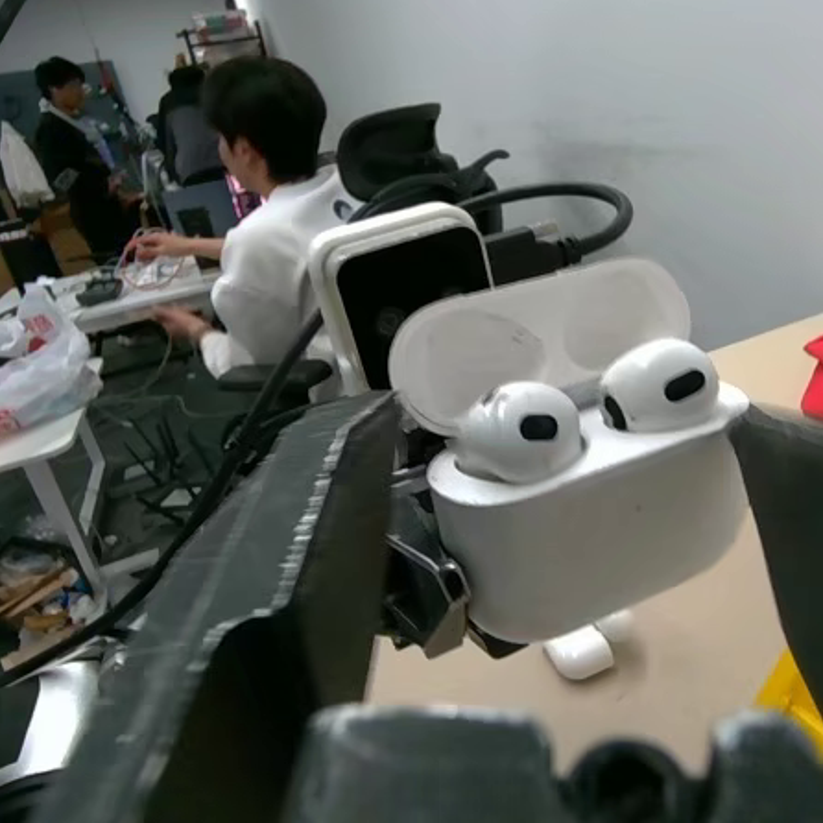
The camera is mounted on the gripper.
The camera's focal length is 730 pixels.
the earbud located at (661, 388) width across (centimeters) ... 1.9
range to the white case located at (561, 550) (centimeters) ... 11.6
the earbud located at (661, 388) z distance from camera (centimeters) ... 11.4
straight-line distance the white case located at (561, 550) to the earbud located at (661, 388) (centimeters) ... 3.0
